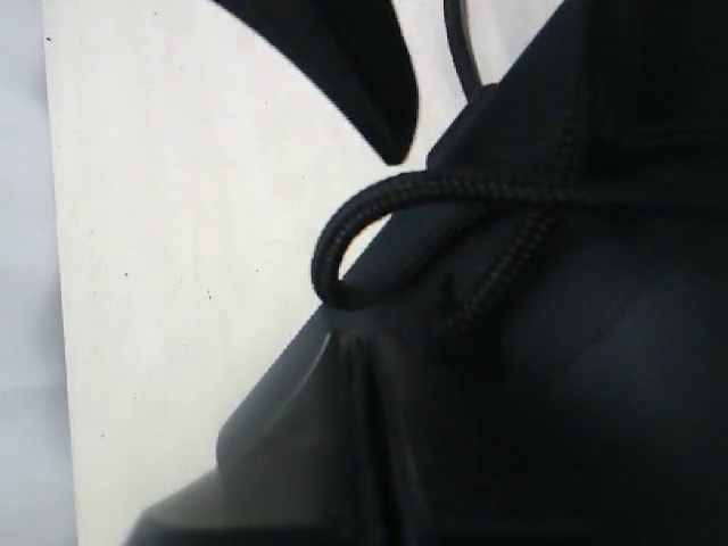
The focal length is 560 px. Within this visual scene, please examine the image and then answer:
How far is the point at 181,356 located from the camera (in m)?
0.314

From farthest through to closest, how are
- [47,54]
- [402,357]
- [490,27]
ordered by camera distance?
[47,54], [490,27], [402,357]

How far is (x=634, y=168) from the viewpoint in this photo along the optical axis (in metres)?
0.118

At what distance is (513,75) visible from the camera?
0.139 meters

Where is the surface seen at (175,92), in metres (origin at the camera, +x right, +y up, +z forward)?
(-0.116, 0.097, 0.353)

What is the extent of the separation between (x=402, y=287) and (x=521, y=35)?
11.7 centimetres

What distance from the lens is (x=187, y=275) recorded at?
1.049ft

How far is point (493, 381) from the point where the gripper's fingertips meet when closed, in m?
0.030

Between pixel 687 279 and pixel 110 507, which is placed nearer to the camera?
pixel 687 279

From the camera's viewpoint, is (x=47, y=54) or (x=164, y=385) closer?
(x=164, y=385)

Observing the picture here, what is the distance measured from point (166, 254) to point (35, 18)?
12.92 inches

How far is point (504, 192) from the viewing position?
0.365 feet

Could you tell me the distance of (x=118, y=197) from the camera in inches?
15.05

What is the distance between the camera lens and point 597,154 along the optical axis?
12.2 cm

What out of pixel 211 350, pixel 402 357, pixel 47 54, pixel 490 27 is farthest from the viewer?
pixel 47 54

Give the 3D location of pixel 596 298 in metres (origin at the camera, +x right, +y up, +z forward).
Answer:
(0.049, -0.011, 0.118)

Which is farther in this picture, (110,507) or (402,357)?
(110,507)

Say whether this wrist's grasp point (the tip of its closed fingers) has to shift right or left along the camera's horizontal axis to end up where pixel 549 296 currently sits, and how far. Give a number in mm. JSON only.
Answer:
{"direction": "right", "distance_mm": 40}

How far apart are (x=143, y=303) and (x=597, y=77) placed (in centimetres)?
29.8

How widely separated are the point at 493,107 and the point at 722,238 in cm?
5.9

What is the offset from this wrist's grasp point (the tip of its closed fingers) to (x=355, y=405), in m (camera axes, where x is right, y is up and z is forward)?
(-0.003, 0.008, -0.034)

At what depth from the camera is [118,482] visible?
33.9 centimetres

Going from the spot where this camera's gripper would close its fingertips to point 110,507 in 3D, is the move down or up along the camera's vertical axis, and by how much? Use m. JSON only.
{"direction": "down", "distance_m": 0.125}

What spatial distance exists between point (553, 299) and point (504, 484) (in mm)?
70

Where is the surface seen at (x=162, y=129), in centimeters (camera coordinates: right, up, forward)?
(-12.7, 7.5, 35.8)

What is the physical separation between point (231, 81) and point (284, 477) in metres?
0.286

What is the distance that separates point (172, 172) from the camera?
34.4 cm
